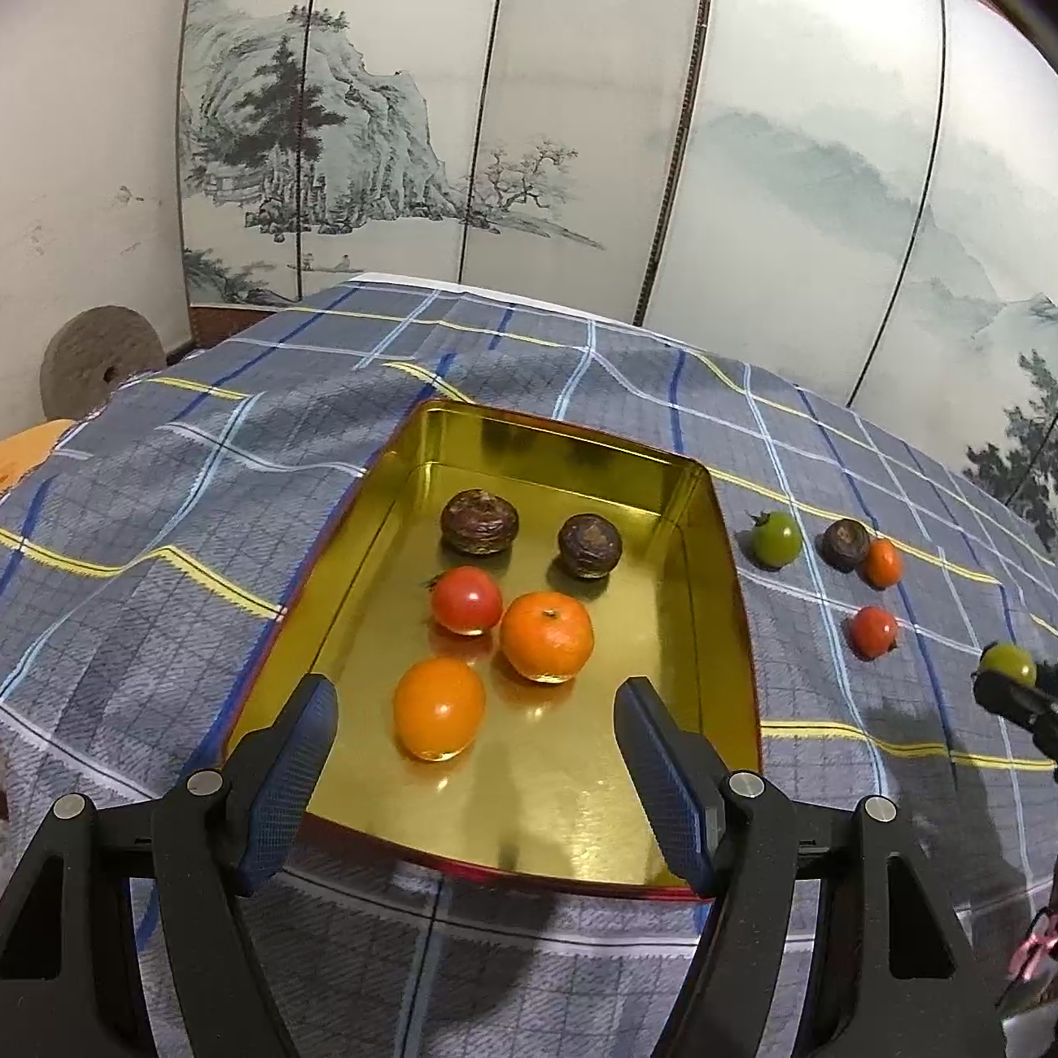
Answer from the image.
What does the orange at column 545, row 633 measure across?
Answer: Around 1.5 inches
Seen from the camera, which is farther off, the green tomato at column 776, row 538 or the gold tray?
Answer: The green tomato
